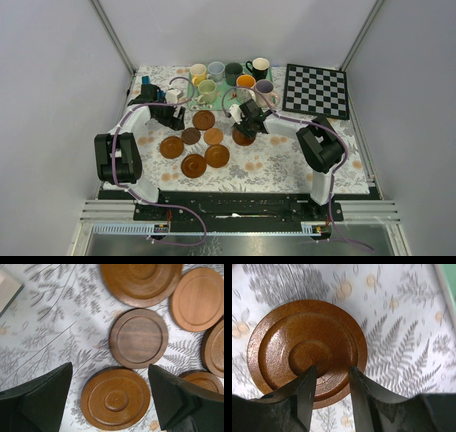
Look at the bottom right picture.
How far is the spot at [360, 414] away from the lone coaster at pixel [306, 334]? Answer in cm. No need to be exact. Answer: Somewhere around 8 cm.
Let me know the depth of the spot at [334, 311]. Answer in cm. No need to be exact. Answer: Close to 13 cm.
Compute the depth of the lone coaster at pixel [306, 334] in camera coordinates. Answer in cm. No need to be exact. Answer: Around 13 cm.
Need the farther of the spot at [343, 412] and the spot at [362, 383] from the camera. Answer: That's the spot at [343, 412].
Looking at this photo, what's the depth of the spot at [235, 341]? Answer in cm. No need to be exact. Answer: 13 cm, roughly.
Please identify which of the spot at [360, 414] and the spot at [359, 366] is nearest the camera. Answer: Looks like the spot at [360, 414].
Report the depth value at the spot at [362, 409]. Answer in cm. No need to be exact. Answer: It's roughly 8 cm from the lens.
